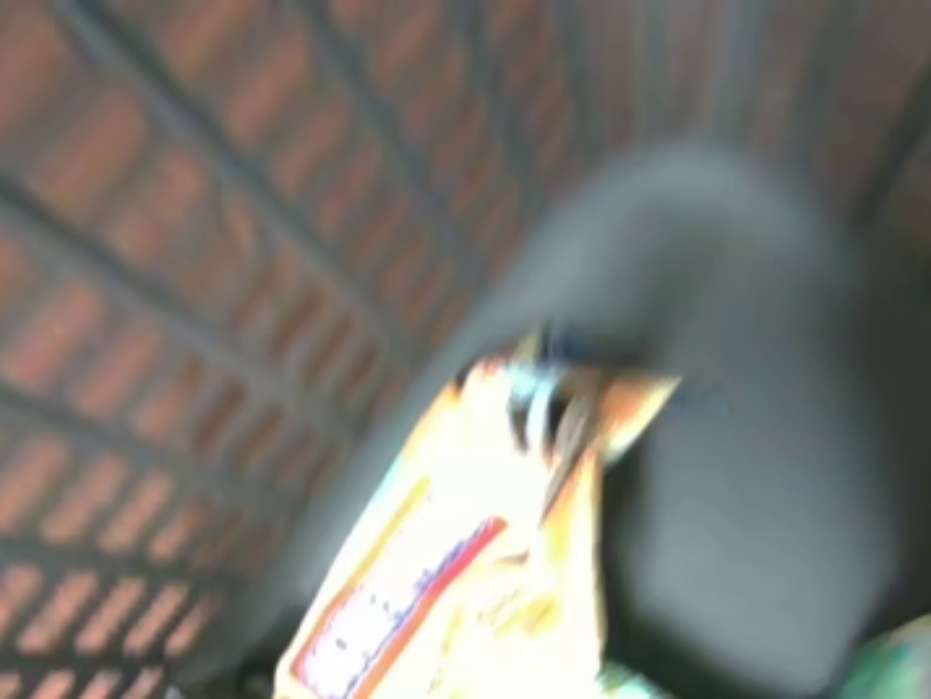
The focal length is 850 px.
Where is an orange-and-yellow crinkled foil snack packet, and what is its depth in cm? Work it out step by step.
Pixel: (442, 661)
Opposite edges: (306, 618), (600, 659)
Span in pixels = √((600 - 306)² + (659 - 618)²) = 297 px
Actual span ≈ 9.7 cm
Distance = focal length · actual span / span in pixels = 850 · 9.7 / 297 = 27.8 cm
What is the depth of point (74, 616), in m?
0.250
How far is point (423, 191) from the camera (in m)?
0.259
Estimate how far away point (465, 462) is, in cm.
27.8
